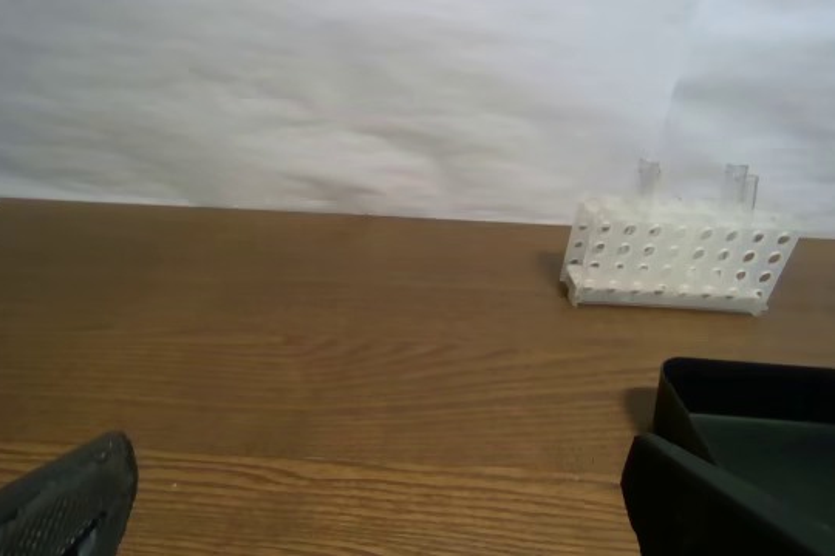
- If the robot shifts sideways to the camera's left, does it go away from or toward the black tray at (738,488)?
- away from
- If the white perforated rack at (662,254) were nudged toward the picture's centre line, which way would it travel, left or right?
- left
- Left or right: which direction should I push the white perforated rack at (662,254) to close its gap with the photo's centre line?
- left
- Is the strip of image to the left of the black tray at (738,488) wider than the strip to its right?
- yes
